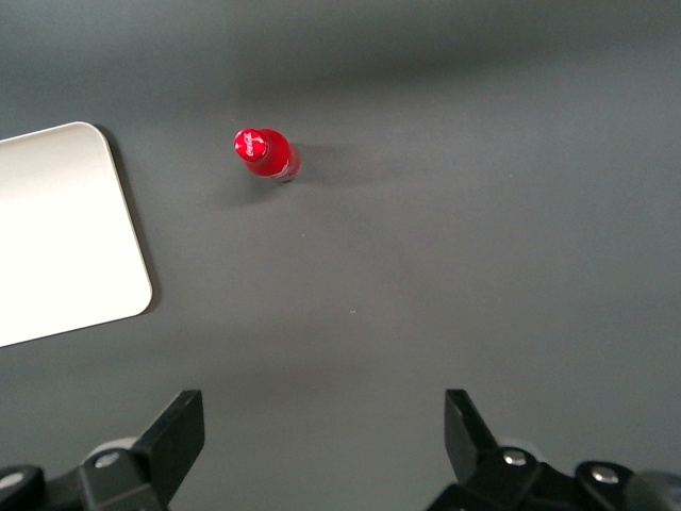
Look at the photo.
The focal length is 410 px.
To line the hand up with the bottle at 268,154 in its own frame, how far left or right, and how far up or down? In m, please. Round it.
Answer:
left by 0.07 m, up by 0.12 m
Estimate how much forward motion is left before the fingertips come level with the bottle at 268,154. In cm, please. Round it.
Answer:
26 cm
